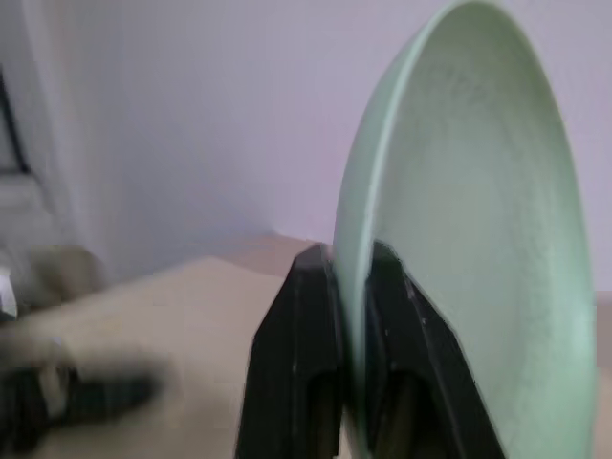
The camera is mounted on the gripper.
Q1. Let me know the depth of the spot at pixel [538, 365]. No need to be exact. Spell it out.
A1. eighteen centimetres

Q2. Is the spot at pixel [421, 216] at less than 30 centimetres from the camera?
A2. yes

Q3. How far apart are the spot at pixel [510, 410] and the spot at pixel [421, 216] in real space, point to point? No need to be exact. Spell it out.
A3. ten centimetres

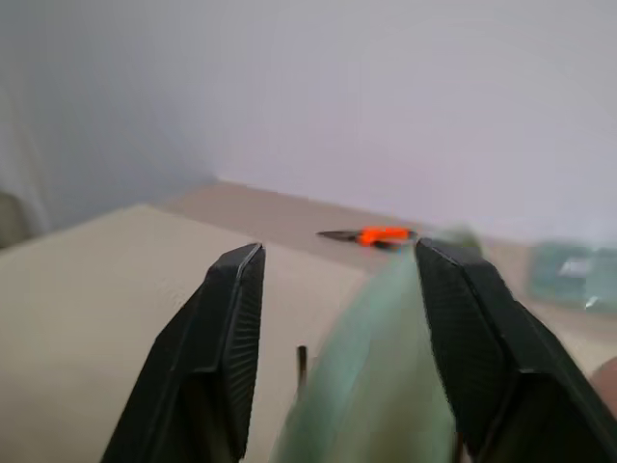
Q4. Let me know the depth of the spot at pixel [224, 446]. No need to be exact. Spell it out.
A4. seven centimetres

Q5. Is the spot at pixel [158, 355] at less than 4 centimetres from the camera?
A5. no

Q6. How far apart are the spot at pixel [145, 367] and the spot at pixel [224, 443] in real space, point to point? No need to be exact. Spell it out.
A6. two centimetres

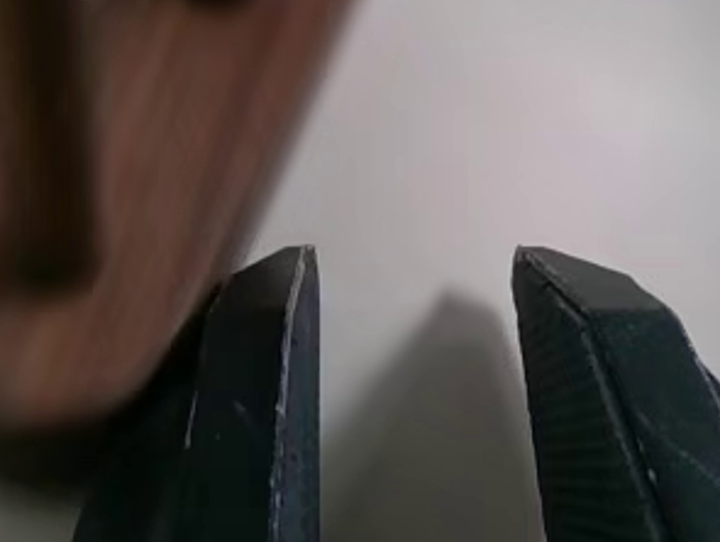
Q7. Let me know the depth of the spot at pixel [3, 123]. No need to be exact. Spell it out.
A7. seven centimetres

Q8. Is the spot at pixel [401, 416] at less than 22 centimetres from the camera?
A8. yes

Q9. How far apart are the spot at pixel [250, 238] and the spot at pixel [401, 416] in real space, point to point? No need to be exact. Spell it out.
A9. three centimetres

